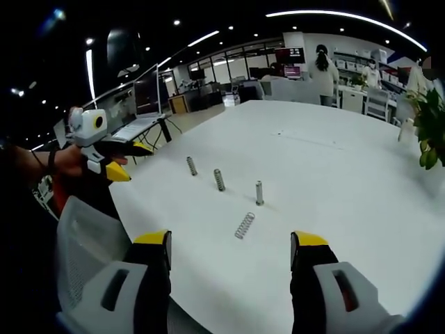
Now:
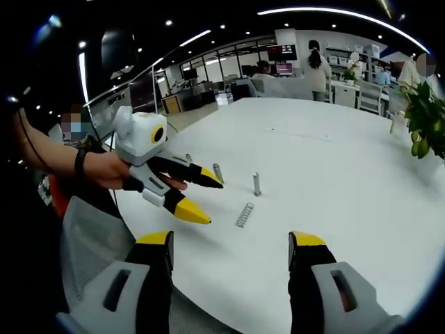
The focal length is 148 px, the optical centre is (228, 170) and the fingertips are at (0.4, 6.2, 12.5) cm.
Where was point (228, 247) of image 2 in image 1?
[227, 257]
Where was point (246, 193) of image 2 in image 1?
[247, 202]
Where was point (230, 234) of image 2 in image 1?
[230, 245]
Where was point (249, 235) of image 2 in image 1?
[250, 247]
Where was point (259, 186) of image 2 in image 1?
[261, 195]
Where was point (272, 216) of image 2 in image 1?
[274, 227]
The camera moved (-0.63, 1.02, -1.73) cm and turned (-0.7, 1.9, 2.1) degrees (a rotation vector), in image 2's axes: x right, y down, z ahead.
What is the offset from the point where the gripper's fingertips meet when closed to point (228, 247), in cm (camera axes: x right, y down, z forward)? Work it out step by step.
Match in image 1: (227, 257)
Lens distortion: too large to triangulate
Depth ≈ 23.4 cm
Right of the camera ≈ 0.0 cm
Down from the camera ≈ 13.6 cm
Offset = (right, down, depth) - fingertips = (0.0, 13.6, 23.4) - (0.4, 6.2, 12.5) = (-0.4, 7.4, 10.9) cm
Would the fingertips close on that exact spot? no
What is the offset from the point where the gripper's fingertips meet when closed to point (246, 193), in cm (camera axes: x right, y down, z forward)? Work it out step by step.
Match in image 1: (247, 202)
Lens distortion: small
Corrected for the turn = (247, 202) rotated by (0.7, -1.9, -2.1) degrees = (243, 199)
Shift in y = 199 - 193 = 6 px, too small to triangulate
Depth ≈ 32.8 cm
Right of the camera ≈ 4.1 cm
Down from the camera ≈ 5.3 cm
Offset = (right, down, depth) - fingertips = (4.1, 5.3, 32.8) - (0.4, 6.2, 12.5) = (3.7, -0.9, 20.3) cm
Would the fingertips close on that exact spot? no
